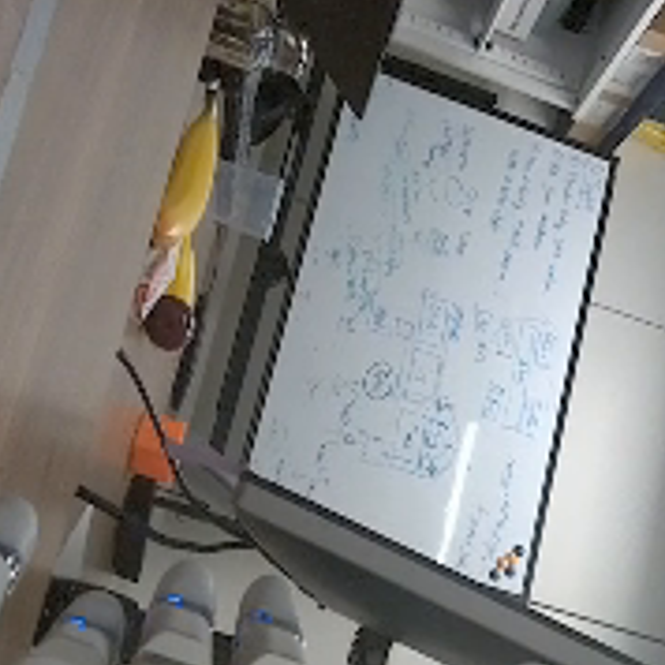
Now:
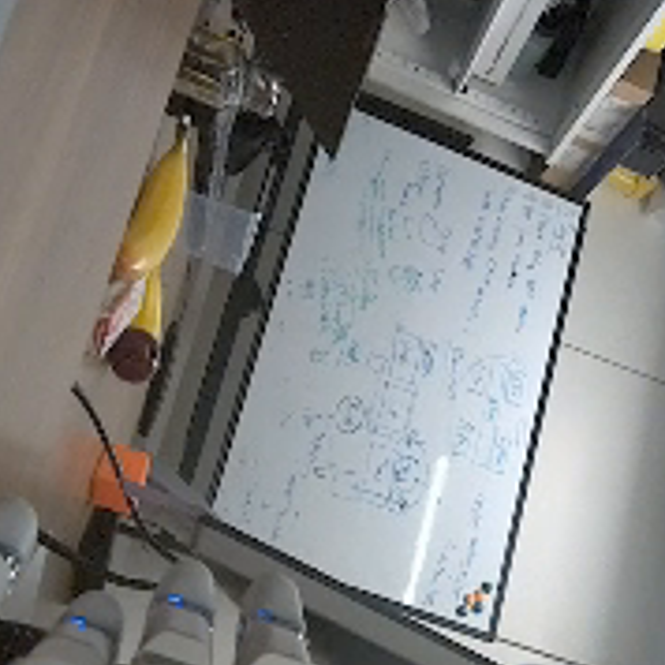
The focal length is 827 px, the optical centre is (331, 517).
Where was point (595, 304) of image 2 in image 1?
[626, 262]
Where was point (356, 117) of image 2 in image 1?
[381, 79]
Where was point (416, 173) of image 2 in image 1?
[440, 134]
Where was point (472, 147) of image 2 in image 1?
[497, 106]
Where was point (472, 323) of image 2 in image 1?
[500, 285]
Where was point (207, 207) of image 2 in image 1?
[234, 174]
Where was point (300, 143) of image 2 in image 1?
[323, 108]
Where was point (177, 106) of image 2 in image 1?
[208, 70]
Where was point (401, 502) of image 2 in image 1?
[431, 468]
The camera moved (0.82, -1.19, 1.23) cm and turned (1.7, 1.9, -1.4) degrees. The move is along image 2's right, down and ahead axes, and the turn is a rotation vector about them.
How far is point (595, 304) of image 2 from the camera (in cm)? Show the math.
In image 1: (626, 262)
Lens distortion: small, but non-square pixels can throw off triangulation
Depth ~ 241.1 cm
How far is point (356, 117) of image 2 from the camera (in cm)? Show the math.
In image 1: (381, 79)
Lens distortion: small, but non-square pixels can throw off triangulation
Depth ~ 213.3 cm
